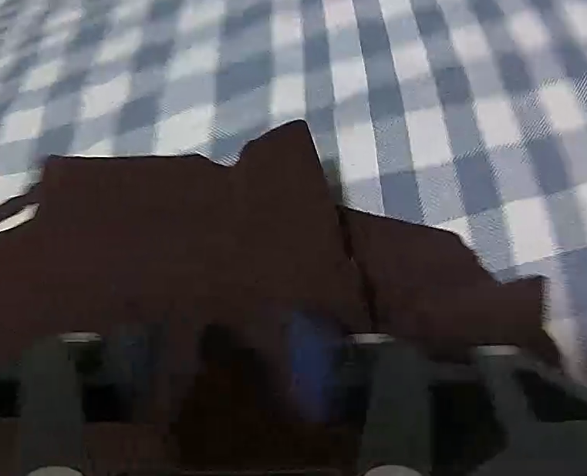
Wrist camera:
Along the camera's viewing axis, the point at column 465, row 102 is 246 millimeters out.
The depth of the point at column 575, row 127 is 221 millimeters.
The camera's distance to the point at column 122, row 138 comes out to 309 millimeters.
Looking at the point at column 523, row 189 and the point at column 370, row 115, the one further back is the point at column 370, row 115.
The point at column 332, row 115 appears at a camera distance of 267 millimeters.
From where the picture was taken, the point at column 129, row 235 is about 241 millimeters away.
